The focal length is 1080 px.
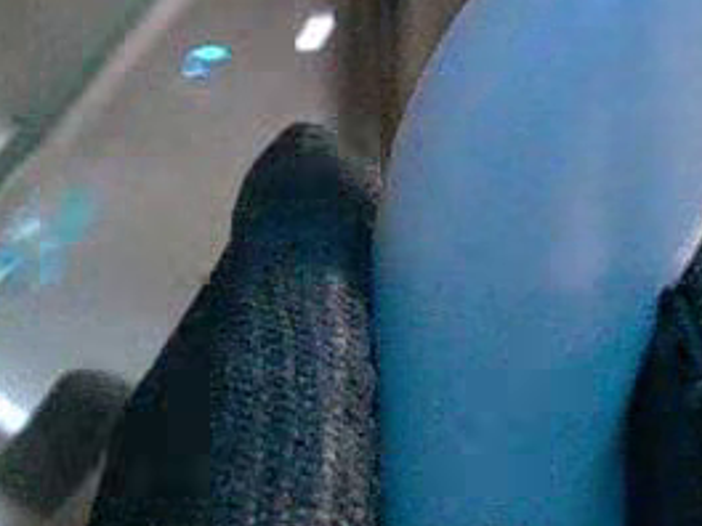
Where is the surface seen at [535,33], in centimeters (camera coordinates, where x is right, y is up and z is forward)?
(1.2, 1.5, 6.8)

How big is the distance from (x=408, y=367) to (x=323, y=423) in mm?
14

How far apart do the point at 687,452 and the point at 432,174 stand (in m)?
0.02

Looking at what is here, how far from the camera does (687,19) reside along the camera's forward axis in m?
0.07

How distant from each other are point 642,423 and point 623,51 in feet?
0.08

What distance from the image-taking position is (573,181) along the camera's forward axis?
2.74 inches

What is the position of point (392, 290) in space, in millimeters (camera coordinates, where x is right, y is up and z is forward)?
(3, -2, 76)

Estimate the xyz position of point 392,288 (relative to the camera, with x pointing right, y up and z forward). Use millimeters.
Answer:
(3, -2, 76)

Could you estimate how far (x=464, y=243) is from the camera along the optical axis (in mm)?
73

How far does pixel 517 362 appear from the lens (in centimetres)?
7.2

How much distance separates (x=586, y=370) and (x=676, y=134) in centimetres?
1.6

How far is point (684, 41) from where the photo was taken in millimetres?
66

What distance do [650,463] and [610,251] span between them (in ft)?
0.04

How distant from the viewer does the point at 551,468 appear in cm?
7.2

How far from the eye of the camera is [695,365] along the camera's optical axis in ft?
0.21

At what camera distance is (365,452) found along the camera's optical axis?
63mm

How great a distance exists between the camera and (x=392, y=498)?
0.245 ft
